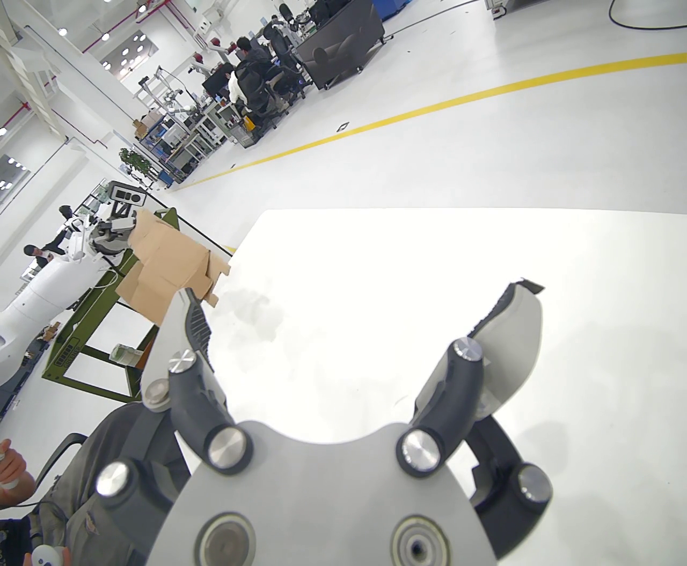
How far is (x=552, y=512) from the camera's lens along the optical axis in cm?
18.0

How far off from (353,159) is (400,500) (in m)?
2.18

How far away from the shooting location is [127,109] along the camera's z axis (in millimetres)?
3810

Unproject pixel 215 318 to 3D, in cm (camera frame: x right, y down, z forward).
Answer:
(-32.0, 13.4, 65.5)

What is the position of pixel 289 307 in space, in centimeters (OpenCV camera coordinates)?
(-10.1, 8.3, 51.9)

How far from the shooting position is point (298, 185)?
89.74 inches

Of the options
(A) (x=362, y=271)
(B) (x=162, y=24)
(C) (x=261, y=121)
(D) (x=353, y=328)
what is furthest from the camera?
(B) (x=162, y=24)

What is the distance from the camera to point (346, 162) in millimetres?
2074

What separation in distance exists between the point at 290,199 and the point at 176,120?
3.33 meters

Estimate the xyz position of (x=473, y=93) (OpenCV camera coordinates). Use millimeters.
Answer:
(913, -1172, 1662)

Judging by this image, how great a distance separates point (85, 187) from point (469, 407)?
6321 millimetres

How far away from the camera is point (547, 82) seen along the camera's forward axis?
4.381 feet

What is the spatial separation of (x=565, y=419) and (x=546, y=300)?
12.1 centimetres

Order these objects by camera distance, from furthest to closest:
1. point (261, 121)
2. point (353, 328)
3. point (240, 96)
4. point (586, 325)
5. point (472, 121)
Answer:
point (261, 121) → point (240, 96) → point (472, 121) → point (353, 328) → point (586, 325)

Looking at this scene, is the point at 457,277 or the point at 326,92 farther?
the point at 326,92

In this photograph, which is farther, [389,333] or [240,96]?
[240,96]

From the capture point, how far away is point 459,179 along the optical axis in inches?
51.74

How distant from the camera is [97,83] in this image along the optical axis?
349.4 cm

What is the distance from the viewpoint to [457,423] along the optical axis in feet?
0.20

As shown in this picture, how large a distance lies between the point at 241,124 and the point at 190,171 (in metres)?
1.98

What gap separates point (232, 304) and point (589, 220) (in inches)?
27.26

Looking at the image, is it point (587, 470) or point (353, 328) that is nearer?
point (587, 470)

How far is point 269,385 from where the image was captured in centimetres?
43.7
